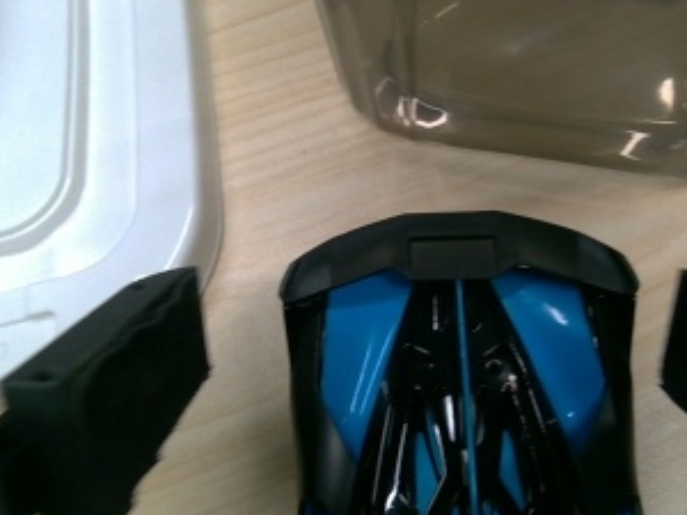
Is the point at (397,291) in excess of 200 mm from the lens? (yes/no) no
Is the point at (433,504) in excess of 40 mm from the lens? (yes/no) yes
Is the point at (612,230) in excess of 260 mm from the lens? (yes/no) no
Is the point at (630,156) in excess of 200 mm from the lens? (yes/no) no
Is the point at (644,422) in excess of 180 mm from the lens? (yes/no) no
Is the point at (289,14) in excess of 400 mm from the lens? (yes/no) no
